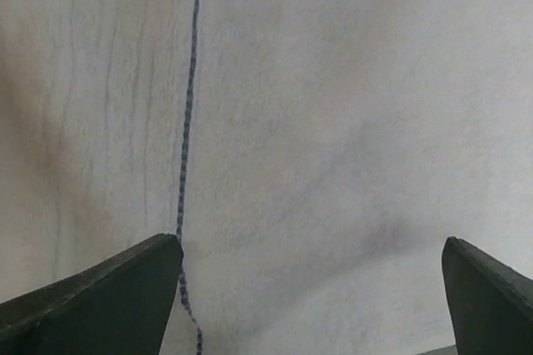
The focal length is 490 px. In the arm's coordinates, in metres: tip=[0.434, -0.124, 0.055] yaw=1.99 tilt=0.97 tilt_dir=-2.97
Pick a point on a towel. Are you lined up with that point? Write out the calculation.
Towel: at (315, 88)
Going straight down, the gripper lands at: (276, 237)
Gap right in the picture ≈ 0.014 m
Gap up in the picture ≈ 0.057 m
Picture right, in the arm's axes = (cos(yaw), sin(yaw)) = (cos(1.99), sin(1.99)) = (-0.407, 0.913)
Picture up, in the arm's axes = (-sin(yaw), cos(yaw)) = (-0.913, -0.407)
Move = gap right × picture right + gap up × picture up = 0.014 × (-0.407, 0.913) + 0.057 × (-0.913, -0.407) = (-0.058, -0.010) m
New position = tip + move = (0.434, -0.124) + (-0.058, -0.010) = (0.376, -0.134) m
Distance to move = √((-0.058)² + (-0.010)²) = 0.059 m
Lined up (within 0.02 m)? 0.059 ≥ 0.02, so no
